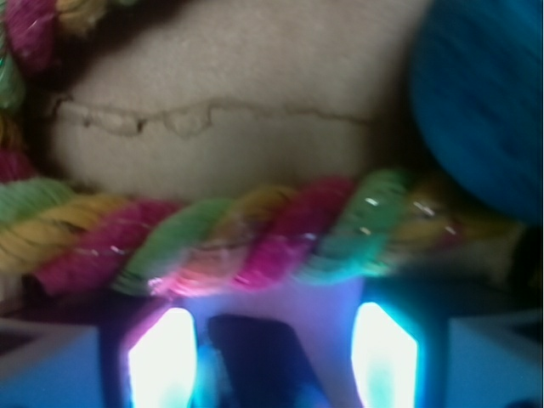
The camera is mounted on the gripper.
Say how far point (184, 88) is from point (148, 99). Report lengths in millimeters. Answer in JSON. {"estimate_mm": 11}
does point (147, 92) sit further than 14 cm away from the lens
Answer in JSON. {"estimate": false}
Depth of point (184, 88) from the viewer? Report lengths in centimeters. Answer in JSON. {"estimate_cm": 7.8}
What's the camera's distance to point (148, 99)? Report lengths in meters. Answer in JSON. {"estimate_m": 0.078}
